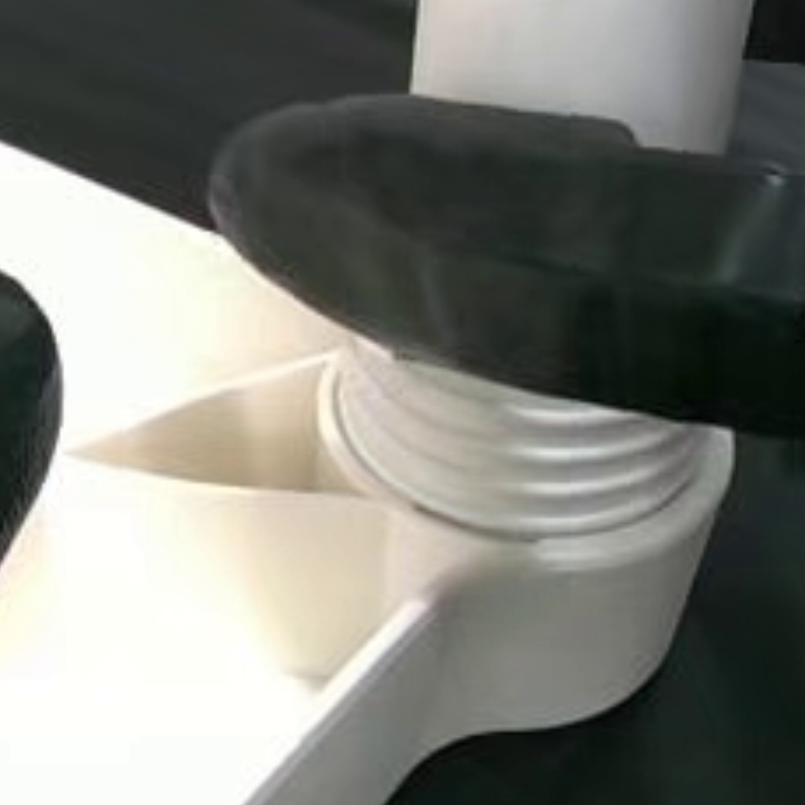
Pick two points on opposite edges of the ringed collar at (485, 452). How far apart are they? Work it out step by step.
Real size ≈ 4.9 cm
Edges: (319, 409), (675, 502)
Size in the image = √((675 - 319)² + (502 - 409)²) = 368 px
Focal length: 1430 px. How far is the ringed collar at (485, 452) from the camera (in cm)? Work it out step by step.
Depth = focal length × real size / size in the image = 1430 × 4.9 / 368 = 19.0 cm
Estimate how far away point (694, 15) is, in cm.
15.4
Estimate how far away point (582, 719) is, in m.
0.199
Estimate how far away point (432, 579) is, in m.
0.185
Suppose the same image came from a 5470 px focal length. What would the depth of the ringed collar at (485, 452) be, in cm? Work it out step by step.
Depth = focal length × real size / size in the image = 5470 × 4.9 / 368 = 72.8 cm
